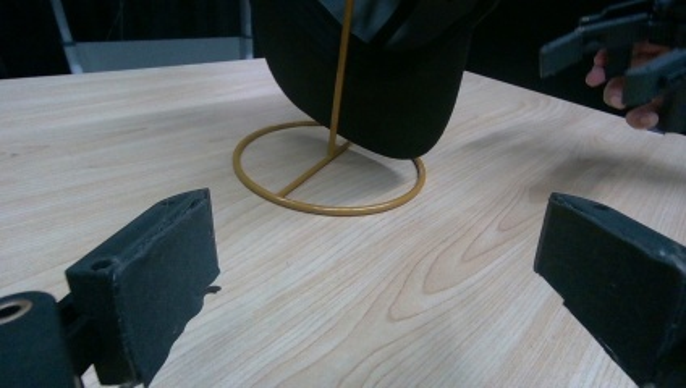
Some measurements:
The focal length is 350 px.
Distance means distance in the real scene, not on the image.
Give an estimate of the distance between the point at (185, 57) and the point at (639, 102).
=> approx. 183 cm
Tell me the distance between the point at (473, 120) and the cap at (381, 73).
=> approx. 24 cm
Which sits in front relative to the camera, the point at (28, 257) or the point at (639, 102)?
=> the point at (28, 257)
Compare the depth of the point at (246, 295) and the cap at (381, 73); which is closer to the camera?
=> the point at (246, 295)
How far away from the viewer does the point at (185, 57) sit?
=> approx. 168 cm
